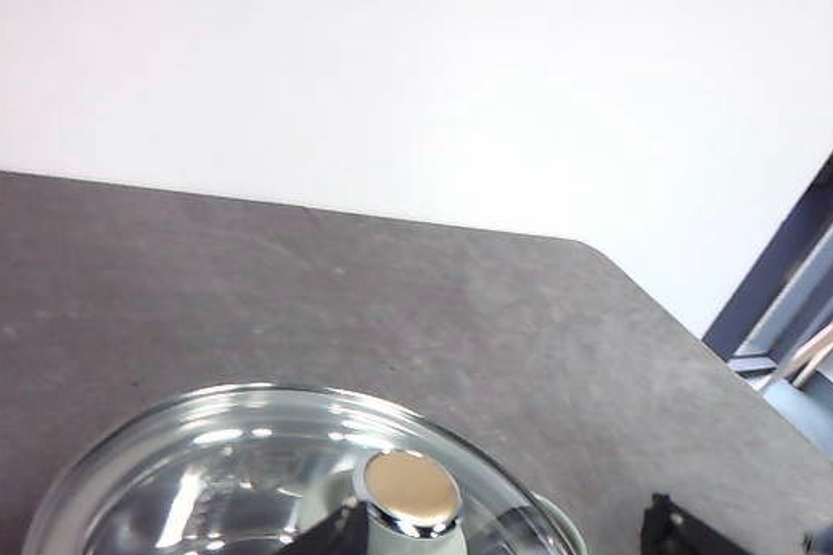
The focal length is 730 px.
Moving straight along its axis, the tool tip reaches the level of the lid at pixel [222, 518] after 19 centimeters.
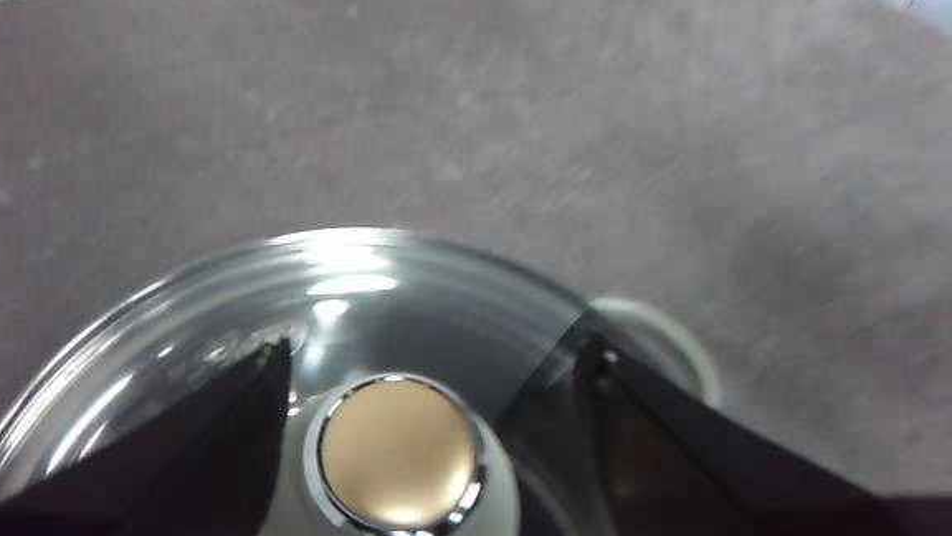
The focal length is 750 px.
Moving straight along its axis, the tool tip reaches the level of the lid at pixel [194, 339] after 12 centimeters.
